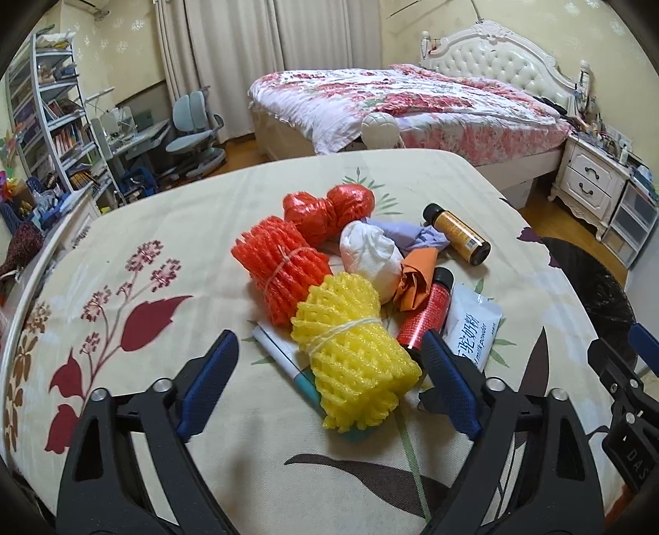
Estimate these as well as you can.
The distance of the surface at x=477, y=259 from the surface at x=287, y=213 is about 15.3 centimetres.
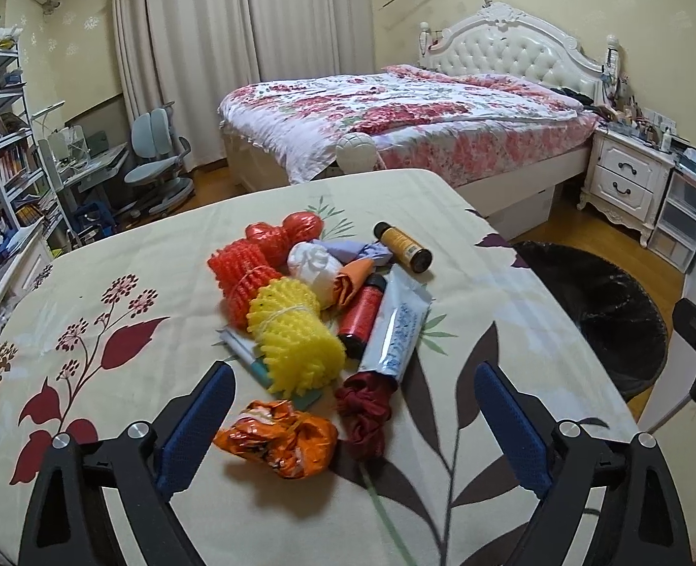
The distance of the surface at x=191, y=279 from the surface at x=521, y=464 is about 32.0 centimetres.
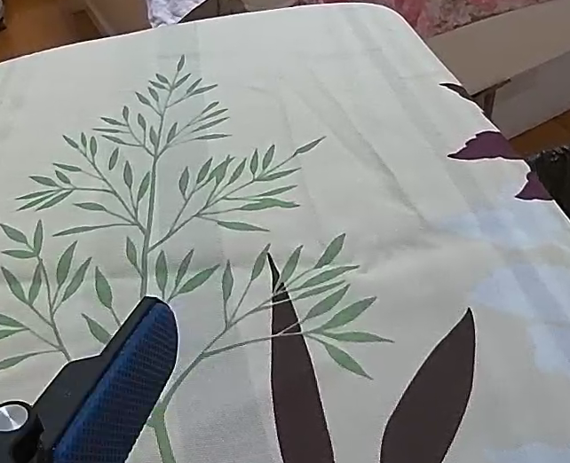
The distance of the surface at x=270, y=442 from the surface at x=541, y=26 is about 109.5 centimetres.
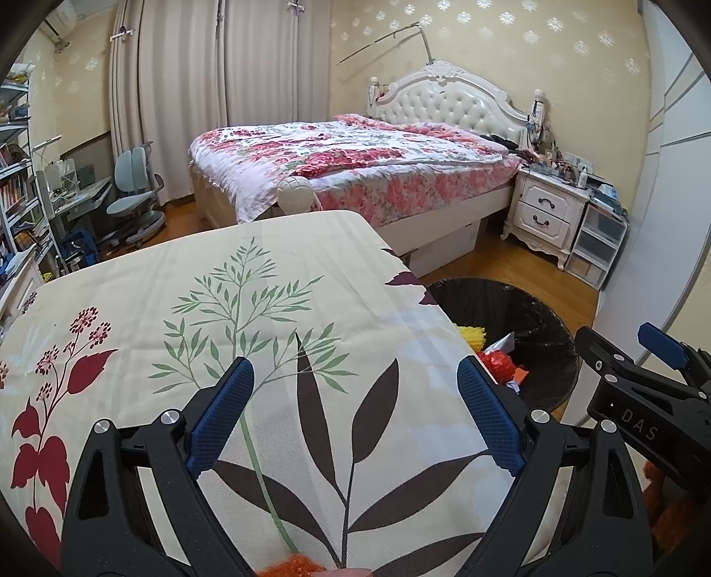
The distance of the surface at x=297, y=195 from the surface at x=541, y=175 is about 164.0 centimetres.
